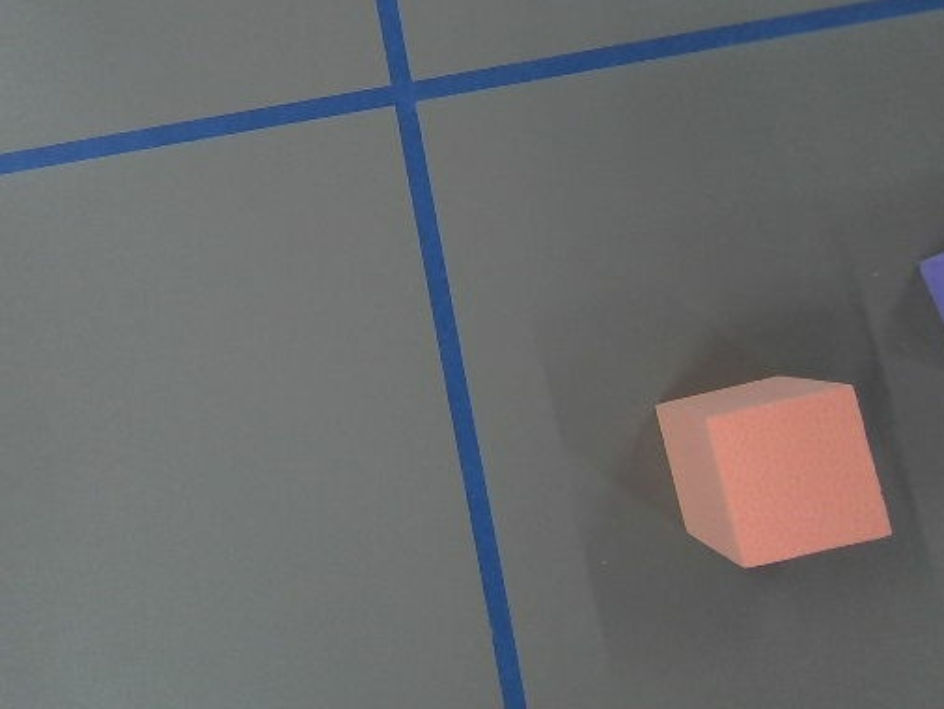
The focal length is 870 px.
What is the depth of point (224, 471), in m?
0.406
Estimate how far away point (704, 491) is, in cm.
35.9
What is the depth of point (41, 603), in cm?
40.4
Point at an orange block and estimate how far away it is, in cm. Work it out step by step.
Location: (775, 471)
Edges: (676, 493), (868, 447)
Span in the image = √((868 − 676)² + (493 − 447)²) = 197 px
Physical span ≈ 8.1 cm
Distance from the camera = focal length × physical span ÷ span in the image = 870 × 8.1 ÷ 197 = 35.8 cm
